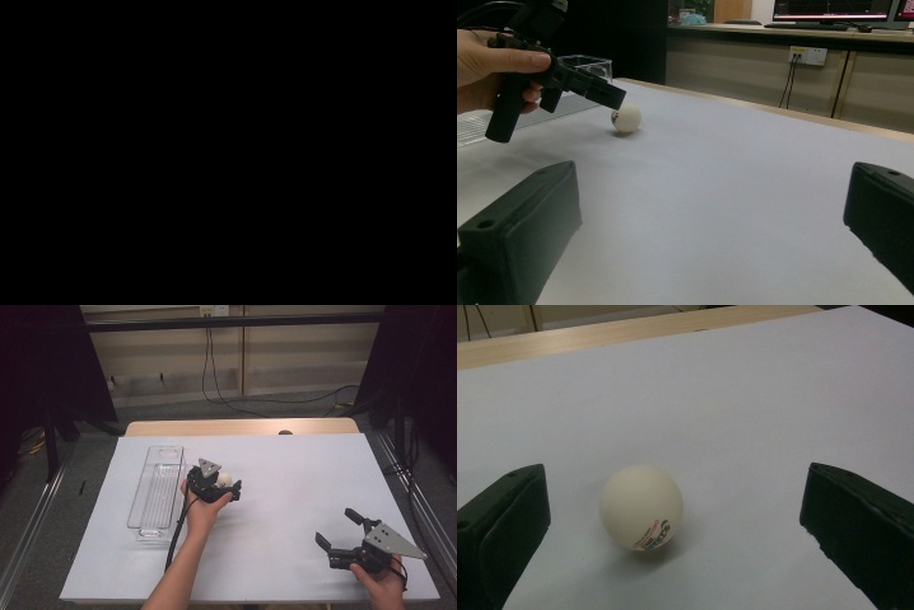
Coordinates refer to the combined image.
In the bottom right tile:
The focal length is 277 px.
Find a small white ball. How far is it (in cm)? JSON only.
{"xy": [641, 507], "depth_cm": 11.7}
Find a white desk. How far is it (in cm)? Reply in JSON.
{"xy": [731, 394], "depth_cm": 23.4}
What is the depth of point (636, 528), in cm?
11.6
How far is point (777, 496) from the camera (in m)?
0.167
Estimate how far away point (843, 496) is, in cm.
6.8
